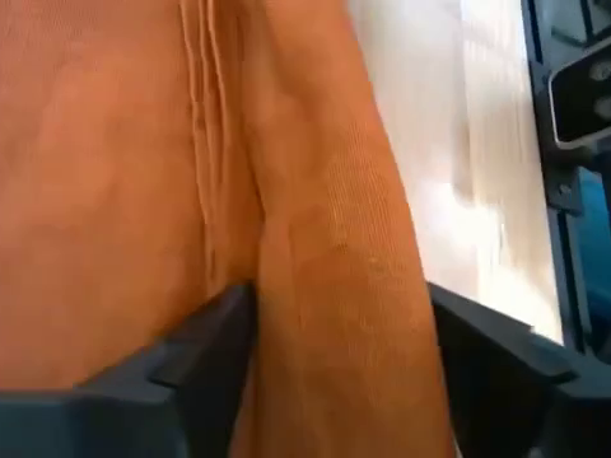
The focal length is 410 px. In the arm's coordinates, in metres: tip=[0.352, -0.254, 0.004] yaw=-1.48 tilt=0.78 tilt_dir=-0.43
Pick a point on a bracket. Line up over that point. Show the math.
Bracket: pixel (610, 88)
Spot straight below the gripper: (328, 304)
Error right in the picture ≈ 0.126 m
Error up in the picture ≈ 0.093 m
Picture right, in the arm's axes = (cos(yaw), sin(yaw)) = (cos(-1.48), sin(-1.48)) = (0.091, -0.996)
Picture up, in the arm's axes = (-sin(yaw), cos(yaw)) = (0.996, 0.091)
Move = error right × picture right + error up × picture up = 0.126 × (0.091, -0.996) + 0.093 × (0.996, 0.091) = (0.104, -0.117) m
New position = tip + move = (0.352, -0.254) + (0.104, -0.117) = (0.456, -0.371) m
Distance to move = √(0.104² + (-0.117)²) = 0.157 m
Lined up before moving (within 0.02 m)? 0.157 ≥ 0.02, so no
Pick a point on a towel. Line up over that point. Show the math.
Towel: pixel (339, 317)
Spot straight below the gripper: (328, 304)
Error right in the picture ≈ -0.008 m, after correcting for the viewing angle (in raw pixels, the point is right of the landing spot)
Error up in the picture ≈ -0.005 m
Picture right, in the arm's axes = (cos(yaw), sin(yaw)) = (cos(-1.48), sin(-1.48)) = (0.091, -0.996)
Picture up, in the arm's axes = (-sin(yaw), cos(yaw)) = (0.996, 0.091)
Move = error right × picture right + error up × picture up = -0.008 × (0.091, -0.996) + (-0.005) × (0.996, 0.091) = (-0.006, 0.008) m
New position = tip + move = (0.352, -0.254) + (-0.006, 0.008) = (0.346, -0.246) m
Distance to move = √((-0.006)² + 0.008²) = 0.010 m
Lined up before moving (within 0.02 m)? 0.010 < 0.02, so yes
